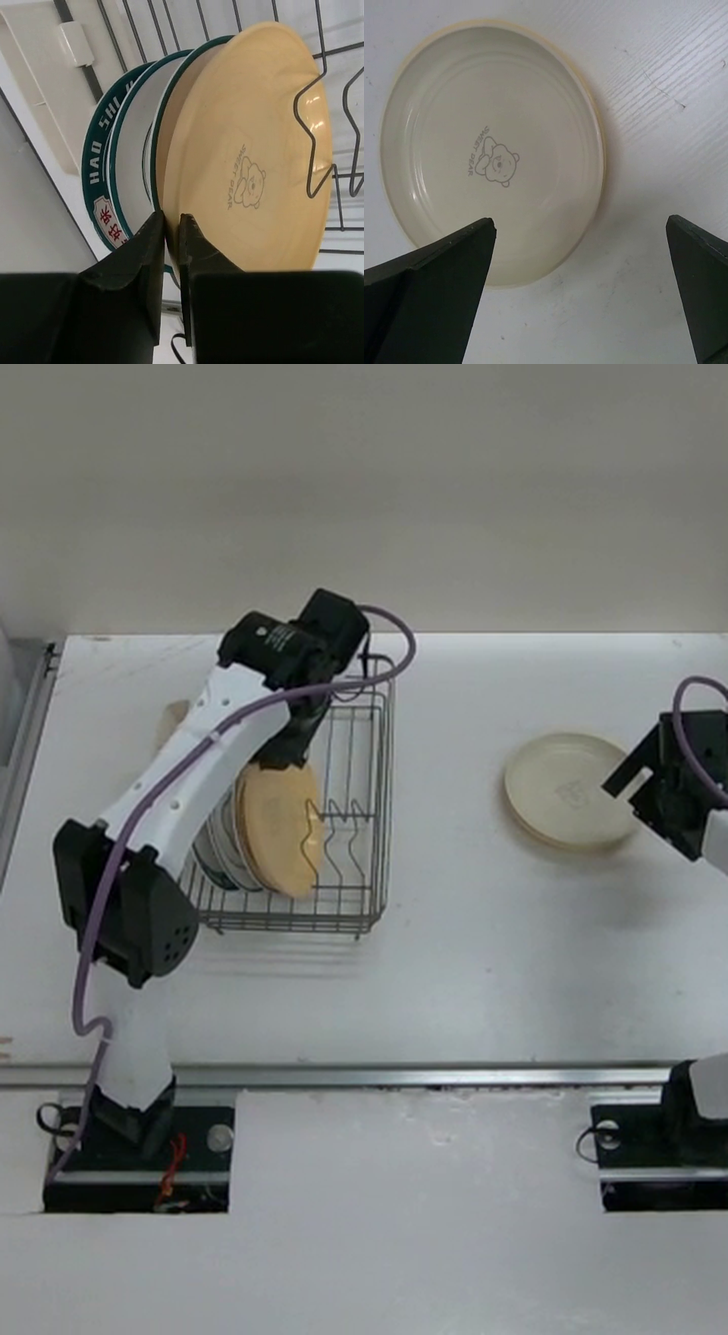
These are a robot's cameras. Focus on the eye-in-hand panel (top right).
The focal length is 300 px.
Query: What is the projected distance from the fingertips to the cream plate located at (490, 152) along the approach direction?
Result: 87 millimeters or so.
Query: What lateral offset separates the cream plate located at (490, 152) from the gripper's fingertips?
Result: 72 millimeters left or so.
